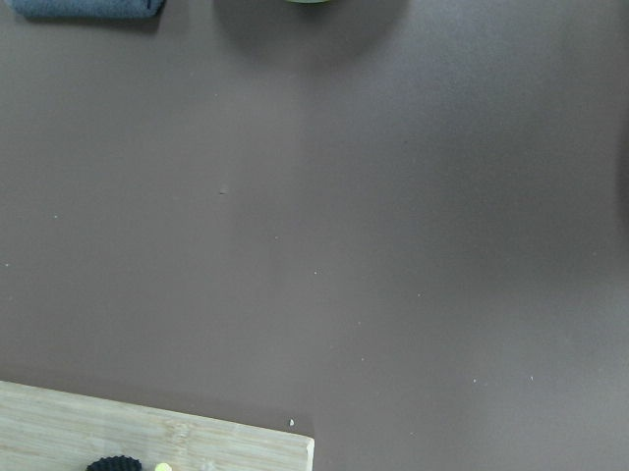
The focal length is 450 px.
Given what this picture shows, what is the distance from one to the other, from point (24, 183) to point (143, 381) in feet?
0.58

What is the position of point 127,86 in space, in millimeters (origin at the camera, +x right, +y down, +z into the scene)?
(-138, -108, 332)

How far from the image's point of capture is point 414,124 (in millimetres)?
294

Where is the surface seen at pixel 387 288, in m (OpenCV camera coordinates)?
(0.046, 0.035, 0.292)

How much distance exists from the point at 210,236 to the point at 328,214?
0.08 meters

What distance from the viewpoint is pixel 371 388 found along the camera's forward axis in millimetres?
291

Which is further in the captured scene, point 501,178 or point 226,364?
point 226,364

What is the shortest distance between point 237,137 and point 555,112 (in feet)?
0.67

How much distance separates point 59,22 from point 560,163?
371mm

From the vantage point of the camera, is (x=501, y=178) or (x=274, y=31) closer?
(x=501, y=178)

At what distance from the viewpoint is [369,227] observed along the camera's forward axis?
0.971 feet

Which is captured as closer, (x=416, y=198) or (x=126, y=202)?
(x=416, y=198)

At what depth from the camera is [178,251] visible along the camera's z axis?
12.56 inches

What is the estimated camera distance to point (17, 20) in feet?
1.15

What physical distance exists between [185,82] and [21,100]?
5.33 inches

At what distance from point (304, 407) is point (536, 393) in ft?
0.47

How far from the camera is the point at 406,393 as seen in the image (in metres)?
0.29

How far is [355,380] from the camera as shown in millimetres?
293

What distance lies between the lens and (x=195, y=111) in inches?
12.65

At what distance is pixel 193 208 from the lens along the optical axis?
1.045 ft

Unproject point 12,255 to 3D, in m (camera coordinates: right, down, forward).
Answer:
(-0.229, 0.016, 0.343)
